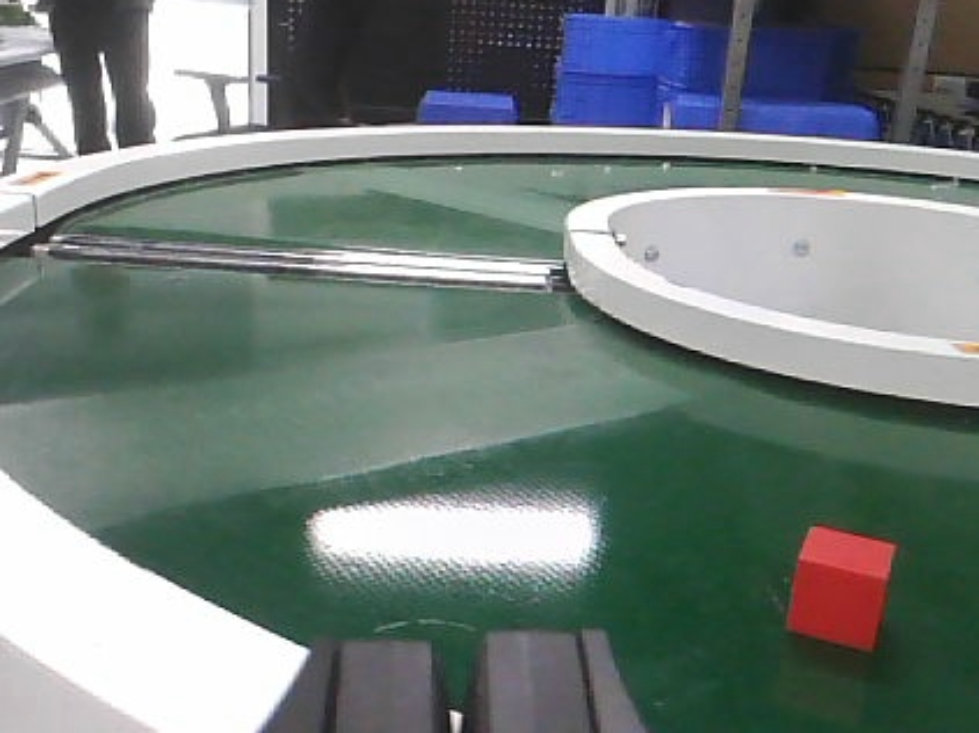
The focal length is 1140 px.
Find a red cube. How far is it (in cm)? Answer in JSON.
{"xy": [840, 588], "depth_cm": 46.5}
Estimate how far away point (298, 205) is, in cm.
130.0
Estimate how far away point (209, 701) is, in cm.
34.9
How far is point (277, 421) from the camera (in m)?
0.674
